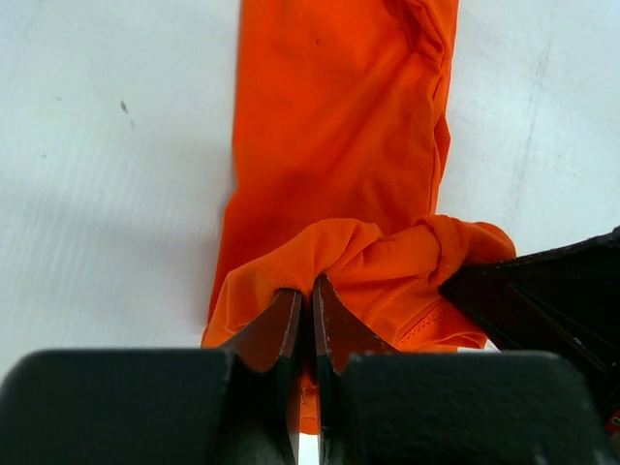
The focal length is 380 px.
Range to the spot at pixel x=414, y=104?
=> The camera is 272 millimeters from the spot at pixel x=414, y=104.
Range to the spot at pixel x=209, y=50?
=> The camera is 239 millimeters from the spot at pixel x=209, y=50.
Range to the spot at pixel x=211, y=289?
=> The camera is 236 millimeters from the spot at pixel x=211, y=289.
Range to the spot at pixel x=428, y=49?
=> The camera is 279 millimeters from the spot at pixel x=428, y=49.
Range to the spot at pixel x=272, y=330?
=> The camera is 90 millimeters from the spot at pixel x=272, y=330.
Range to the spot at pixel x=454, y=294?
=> The camera is 174 millimeters from the spot at pixel x=454, y=294.
